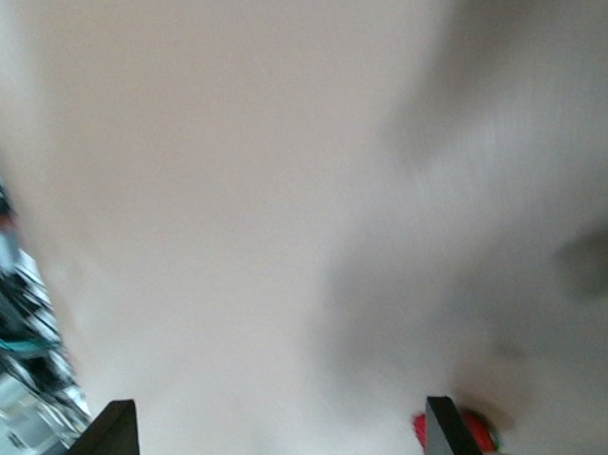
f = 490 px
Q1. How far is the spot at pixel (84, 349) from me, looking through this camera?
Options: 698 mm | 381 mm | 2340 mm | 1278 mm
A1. 698 mm

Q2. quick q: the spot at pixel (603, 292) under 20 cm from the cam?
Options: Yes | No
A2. Yes

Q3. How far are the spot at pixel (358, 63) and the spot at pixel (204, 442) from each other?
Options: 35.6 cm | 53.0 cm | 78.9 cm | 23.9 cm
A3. 53.0 cm

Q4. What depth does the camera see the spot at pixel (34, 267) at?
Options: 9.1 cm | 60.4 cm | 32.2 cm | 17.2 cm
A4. 60.4 cm

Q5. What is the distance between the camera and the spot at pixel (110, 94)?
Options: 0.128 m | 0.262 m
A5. 0.262 m

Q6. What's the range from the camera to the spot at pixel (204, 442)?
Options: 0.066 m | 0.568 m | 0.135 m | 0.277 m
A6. 0.568 m

